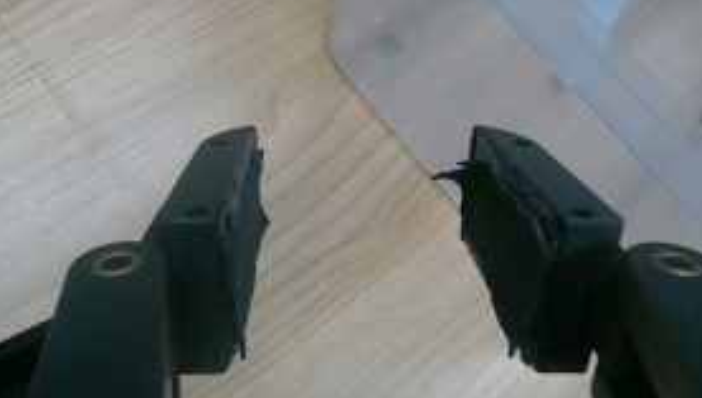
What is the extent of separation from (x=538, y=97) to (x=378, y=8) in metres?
0.067

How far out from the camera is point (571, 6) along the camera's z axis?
0.132m

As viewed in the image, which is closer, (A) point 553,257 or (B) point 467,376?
(A) point 553,257

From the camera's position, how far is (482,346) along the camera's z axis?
8.28 inches

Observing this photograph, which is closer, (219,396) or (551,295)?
(551,295)

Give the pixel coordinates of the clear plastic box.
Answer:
[571, 67]

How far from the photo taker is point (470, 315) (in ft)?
0.698

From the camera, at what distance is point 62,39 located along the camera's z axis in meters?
0.208

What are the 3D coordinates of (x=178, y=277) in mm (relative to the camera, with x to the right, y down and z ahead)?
(-26, 12, 81)

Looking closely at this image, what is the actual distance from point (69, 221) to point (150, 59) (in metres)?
0.071

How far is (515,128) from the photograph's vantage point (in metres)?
0.175

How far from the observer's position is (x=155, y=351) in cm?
6.0

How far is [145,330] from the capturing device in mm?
63

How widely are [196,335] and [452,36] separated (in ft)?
0.421

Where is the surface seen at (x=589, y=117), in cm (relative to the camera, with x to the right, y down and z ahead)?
(6.4, -2.2, 15.1)

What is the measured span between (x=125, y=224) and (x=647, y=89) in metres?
0.166

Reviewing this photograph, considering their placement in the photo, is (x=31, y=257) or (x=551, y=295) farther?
(x=31, y=257)

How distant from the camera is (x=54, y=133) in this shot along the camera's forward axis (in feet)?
0.645
